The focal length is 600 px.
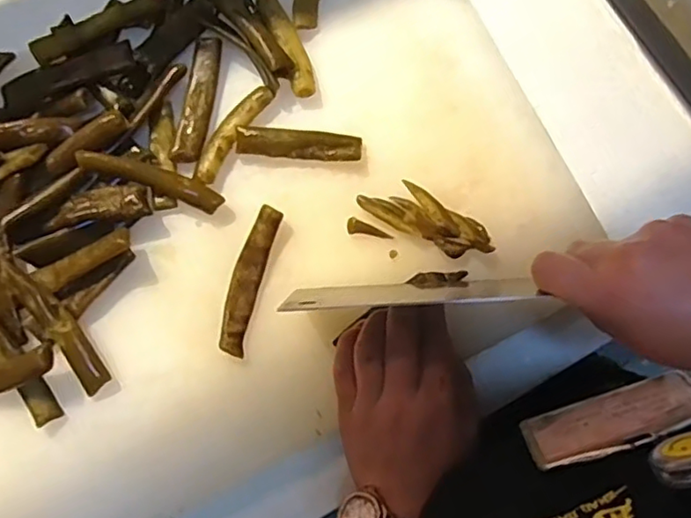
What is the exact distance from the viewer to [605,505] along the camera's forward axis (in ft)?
0.810

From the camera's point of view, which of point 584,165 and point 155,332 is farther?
point 584,165

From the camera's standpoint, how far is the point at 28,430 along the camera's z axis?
1.259 ft

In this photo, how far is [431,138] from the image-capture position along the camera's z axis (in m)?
0.419

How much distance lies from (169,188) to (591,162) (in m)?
0.303

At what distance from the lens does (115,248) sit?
0.385m

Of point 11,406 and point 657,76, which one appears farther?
point 657,76

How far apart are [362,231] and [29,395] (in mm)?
230

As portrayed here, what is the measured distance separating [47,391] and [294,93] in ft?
0.818

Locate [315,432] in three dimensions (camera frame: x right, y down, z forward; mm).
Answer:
(-18, 110, 392)

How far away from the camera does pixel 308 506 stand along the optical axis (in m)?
0.400

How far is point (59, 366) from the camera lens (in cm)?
38.9

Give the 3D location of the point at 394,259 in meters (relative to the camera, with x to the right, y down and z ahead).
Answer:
(0.034, 0.000, 0.405)

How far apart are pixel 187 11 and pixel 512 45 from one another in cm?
24.5

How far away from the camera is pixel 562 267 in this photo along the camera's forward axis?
308 millimetres

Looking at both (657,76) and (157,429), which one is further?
(657,76)

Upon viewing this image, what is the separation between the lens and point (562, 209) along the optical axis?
41.5 centimetres

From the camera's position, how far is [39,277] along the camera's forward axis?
1.292ft

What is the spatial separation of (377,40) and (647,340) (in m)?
0.272

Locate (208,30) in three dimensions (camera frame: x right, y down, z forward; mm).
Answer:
(-96, -160, 420)

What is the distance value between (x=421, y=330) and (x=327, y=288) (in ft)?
0.240
